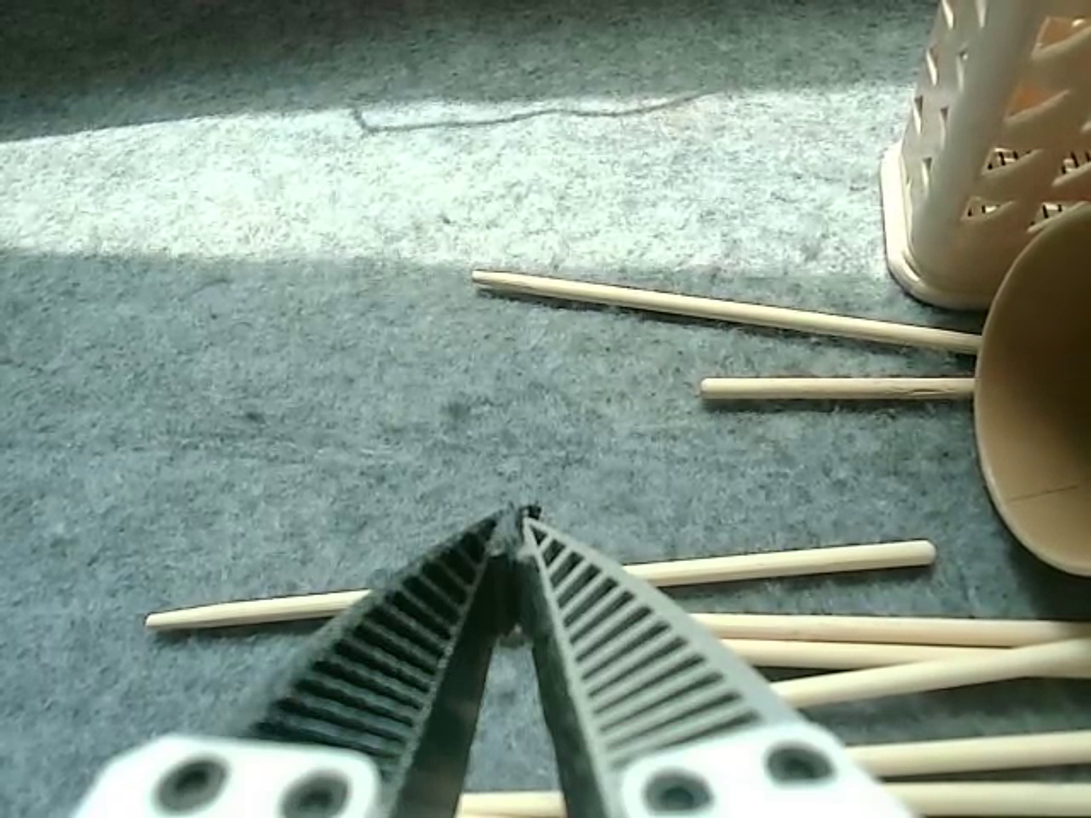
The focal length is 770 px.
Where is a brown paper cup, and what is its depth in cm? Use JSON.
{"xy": [1032, 387], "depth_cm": 18.9}
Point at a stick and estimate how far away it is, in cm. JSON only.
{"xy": [505, 282], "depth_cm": 24.3}
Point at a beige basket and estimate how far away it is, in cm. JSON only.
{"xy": [991, 162], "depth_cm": 18.4}
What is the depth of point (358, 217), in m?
0.28
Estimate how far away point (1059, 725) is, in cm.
15.6
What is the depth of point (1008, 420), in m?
0.19
